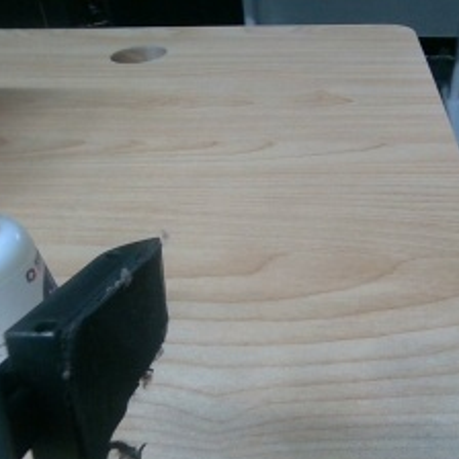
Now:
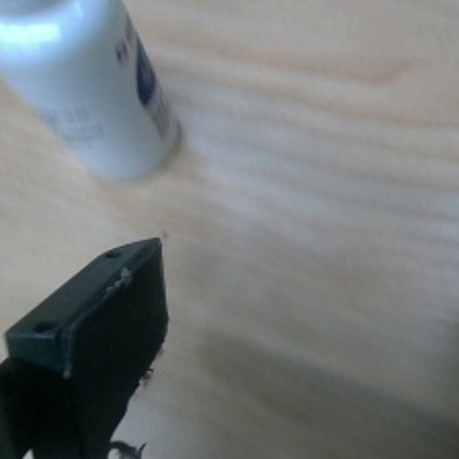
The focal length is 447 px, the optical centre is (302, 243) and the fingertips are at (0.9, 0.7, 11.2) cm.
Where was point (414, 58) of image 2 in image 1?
[276, 253]
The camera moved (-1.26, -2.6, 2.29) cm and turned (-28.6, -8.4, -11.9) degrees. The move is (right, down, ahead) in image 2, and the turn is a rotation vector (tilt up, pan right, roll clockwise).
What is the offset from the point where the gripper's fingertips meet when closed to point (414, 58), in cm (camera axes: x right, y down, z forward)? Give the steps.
In image 1: (276, 253)
Lens distortion: small
With the camera's turn undone = (276, 253) rotated by (28.6, 8.4, 11.9) degrees = (368, 14)
Parallax in x = 368 - 414 = -46 px
Pixels from centre = 368 - 302 = 66 px
Depth = (focal length × move right - pixels from centre × move ahead) / parallax = (447 × (-1.26) - 66 × 2.29) / (-46) = (-563.22 - 151.14) / (-46) = -714.36 / (-46) = 15.5 cm
Right of the camera = (x - centre x) × depth / focal length = (414 - 302) × 15.5 / 447 = 3.9 cm
Down from the camera = (y - centre y) × depth / focal length = (58 - 243) × 15.5 / 447 = -6.4 cm
Offset = (right, down, depth) - fingertips = (3.9, -6.4, 15.5) - (0.9, 0.7, 11.2) = (3.0, -7.1, 4.3) cm
Would closing now pinch that exact spot? no
